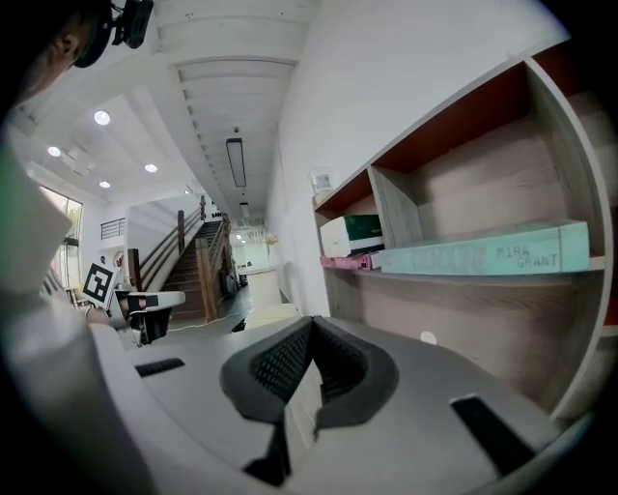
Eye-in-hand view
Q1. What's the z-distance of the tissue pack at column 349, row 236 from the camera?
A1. ~0.8 feet

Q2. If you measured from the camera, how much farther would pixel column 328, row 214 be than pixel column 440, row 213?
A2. ~1.0 feet

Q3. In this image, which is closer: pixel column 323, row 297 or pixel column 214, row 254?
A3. pixel column 323, row 297

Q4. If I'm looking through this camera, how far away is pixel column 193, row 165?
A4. ~5.7 feet

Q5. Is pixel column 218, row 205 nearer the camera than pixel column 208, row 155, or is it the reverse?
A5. pixel column 208, row 155

